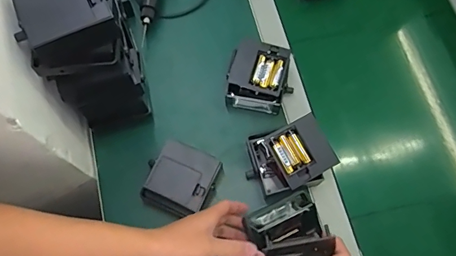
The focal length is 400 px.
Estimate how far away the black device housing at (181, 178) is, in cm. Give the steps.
Edges: (148, 162), (213, 189)
Real size: about 9.9 cm
Size in pixels = sqrt((213 - 148)^2 + (189 - 162)^2) = 70 px
Distance from the camera = focal length * real size / size in pixels = 400 * 9.9 / 70 = 56.6 cm
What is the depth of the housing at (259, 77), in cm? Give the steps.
Edges: (258, 41), (258, 112)
Real size: about 10.9 cm
Size in pixels = 112 - 41 = 71 px
Distance from the camera = focal length * real size / size in pixels = 400 * 10.9 / 71 = 61.4 cm
